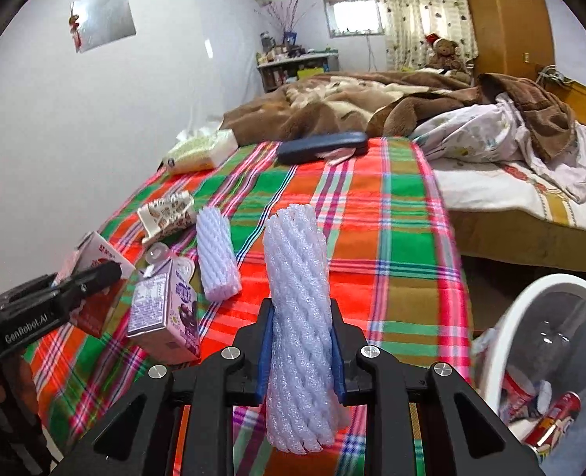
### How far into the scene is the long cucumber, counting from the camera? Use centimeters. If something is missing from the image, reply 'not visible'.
not visible

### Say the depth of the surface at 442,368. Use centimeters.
The depth is 6.2 cm.

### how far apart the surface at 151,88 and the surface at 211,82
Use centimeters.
It's about 56.6 cm.

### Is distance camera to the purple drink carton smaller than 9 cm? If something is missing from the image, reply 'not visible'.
No.

